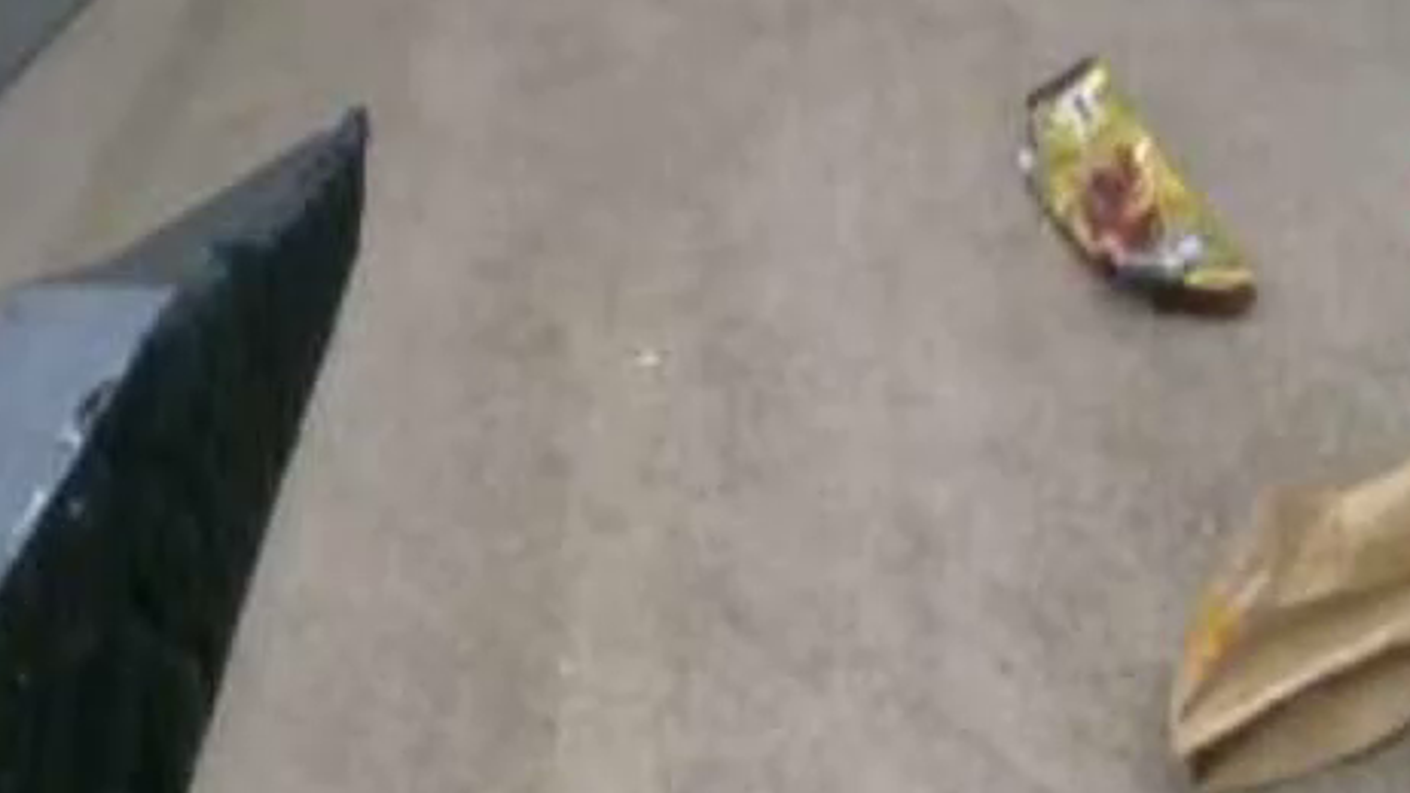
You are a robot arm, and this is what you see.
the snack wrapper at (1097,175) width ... 8 cm
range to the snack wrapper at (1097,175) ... 90 cm
